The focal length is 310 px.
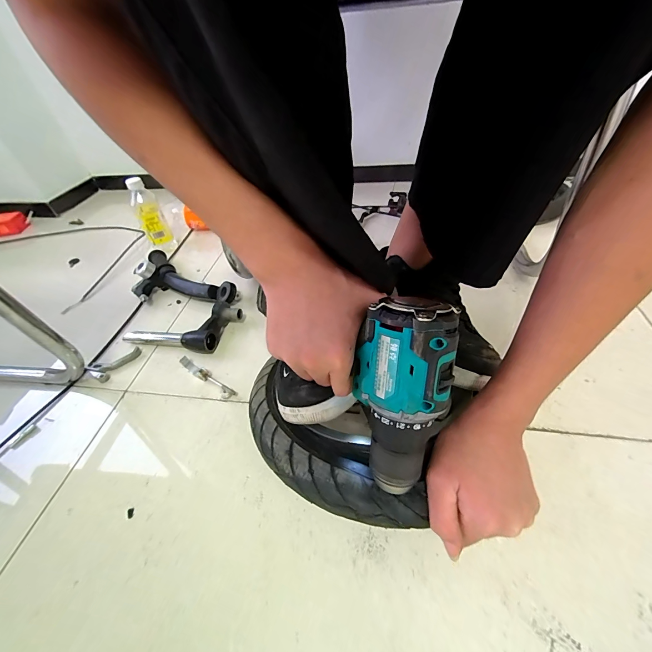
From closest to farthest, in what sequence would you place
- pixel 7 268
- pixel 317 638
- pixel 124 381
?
pixel 317 638
pixel 124 381
pixel 7 268

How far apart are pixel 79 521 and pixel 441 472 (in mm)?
408

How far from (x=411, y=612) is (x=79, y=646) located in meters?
0.31

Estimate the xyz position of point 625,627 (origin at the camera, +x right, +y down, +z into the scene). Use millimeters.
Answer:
(256, 258, 265)

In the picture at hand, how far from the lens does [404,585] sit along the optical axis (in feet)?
0.96

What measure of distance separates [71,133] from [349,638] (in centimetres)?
146.7

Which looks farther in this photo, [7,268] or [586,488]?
[7,268]

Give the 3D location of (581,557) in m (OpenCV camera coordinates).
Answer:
(0.248, 0.225, 0.301)

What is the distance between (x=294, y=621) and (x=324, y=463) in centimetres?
15.3

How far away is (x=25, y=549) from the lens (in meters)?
0.34

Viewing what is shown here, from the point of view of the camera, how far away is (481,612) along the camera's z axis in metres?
0.28

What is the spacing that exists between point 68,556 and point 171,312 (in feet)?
1.28

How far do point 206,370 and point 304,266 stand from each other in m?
0.32

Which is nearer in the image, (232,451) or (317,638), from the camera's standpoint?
(317,638)

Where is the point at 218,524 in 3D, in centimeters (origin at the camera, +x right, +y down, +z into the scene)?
(-11.9, 22.0, 34.3)

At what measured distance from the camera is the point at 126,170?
3.823 feet

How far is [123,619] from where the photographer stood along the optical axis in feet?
0.97

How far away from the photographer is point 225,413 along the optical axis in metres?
0.43

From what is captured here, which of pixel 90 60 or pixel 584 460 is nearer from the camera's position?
pixel 90 60

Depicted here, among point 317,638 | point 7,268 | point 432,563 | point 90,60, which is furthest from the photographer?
point 7,268

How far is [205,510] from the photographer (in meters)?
0.35

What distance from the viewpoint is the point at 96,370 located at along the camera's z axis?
1.639 ft

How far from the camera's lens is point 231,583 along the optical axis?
0.31m
